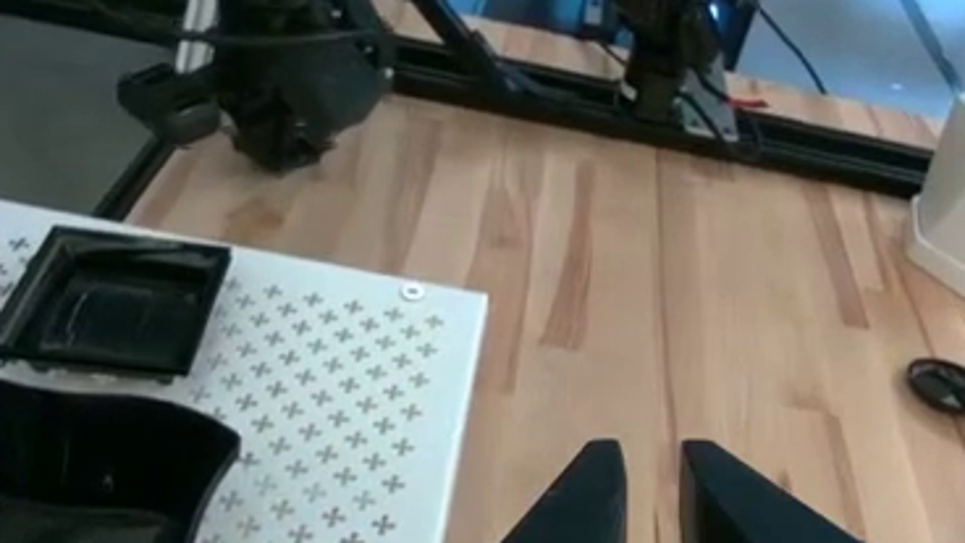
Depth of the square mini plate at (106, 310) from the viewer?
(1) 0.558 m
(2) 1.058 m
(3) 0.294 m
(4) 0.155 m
(3) 0.294 m

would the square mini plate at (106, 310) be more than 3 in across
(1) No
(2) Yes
(1) No

